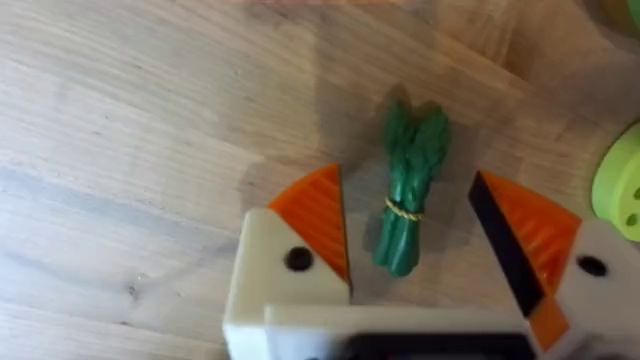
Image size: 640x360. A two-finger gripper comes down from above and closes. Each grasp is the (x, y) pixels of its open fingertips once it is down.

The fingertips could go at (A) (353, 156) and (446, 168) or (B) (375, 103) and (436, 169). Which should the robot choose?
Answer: A

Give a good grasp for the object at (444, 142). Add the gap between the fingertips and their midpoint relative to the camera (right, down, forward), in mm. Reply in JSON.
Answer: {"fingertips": [[361, 184], [433, 189]], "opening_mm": 43, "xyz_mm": [45, 2, 202]}

